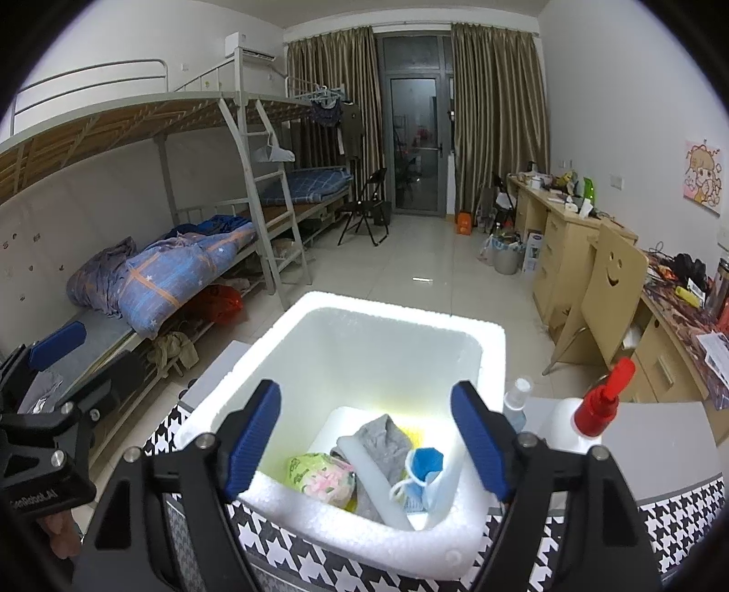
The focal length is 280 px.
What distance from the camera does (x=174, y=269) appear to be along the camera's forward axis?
101.3 cm

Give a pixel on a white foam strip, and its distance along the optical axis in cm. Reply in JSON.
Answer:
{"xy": [364, 473], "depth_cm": 18.6}

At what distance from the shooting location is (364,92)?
2.70 metres

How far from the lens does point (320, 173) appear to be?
3.11 metres

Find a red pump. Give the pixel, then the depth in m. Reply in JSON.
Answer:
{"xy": [587, 419], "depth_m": 0.122}

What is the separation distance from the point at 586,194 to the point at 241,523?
266.6 centimetres

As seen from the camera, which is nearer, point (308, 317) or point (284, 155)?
point (308, 317)

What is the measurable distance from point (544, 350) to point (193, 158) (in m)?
3.18

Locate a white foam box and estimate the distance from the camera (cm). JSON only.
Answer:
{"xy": [387, 319], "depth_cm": 21.8}

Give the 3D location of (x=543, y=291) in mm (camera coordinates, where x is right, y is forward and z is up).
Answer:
(1196, 1593, 128)

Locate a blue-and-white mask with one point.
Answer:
(423,464)

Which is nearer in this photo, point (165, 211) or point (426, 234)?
point (165, 211)

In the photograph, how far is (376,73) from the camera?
2536mm

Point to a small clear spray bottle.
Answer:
(517, 401)

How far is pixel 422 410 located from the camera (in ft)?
0.85

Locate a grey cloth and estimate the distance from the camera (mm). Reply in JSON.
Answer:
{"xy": [382, 441], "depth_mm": 215}

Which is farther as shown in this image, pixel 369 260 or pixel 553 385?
pixel 369 260

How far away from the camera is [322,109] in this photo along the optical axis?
7.019 ft

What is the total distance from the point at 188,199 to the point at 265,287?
1.17m

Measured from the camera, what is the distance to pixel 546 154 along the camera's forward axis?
241.8 centimetres

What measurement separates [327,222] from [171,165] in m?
1.82

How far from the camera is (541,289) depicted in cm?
165.8

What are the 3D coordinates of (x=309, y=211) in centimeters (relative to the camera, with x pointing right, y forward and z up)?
(-52.1, 248.4, 92.5)
